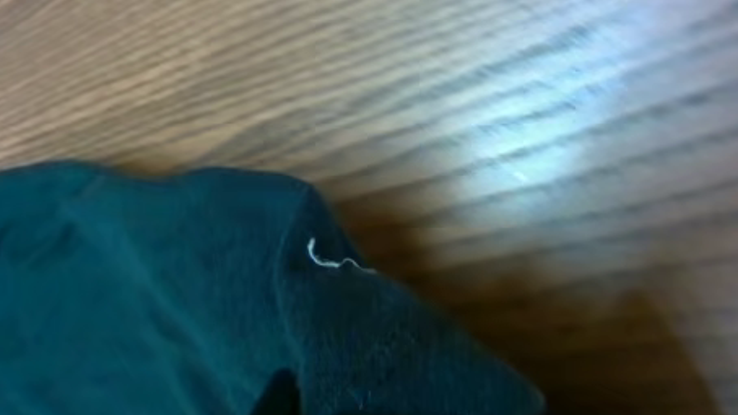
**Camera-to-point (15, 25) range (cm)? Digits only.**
24.1

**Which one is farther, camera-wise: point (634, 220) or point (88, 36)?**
point (88, 36)

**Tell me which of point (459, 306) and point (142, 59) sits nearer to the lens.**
point (459, 306)

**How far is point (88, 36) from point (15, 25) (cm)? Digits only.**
5.4

